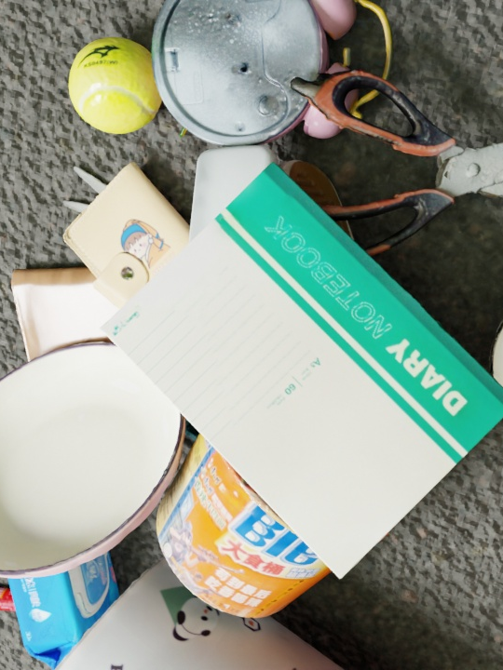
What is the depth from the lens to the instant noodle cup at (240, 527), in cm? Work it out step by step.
Edge pixels: (193, 442), (324, 578)
Physical span across the line of sight ≈ 13.3 cm
Span in pixels = √((324 − 193)² + (578 − 442)²) = 189 px
Focal length ≈ 850 px
Distance = focal length × physical span / span in pixels = 850 × 13.3 / 189 = 59.8 cm
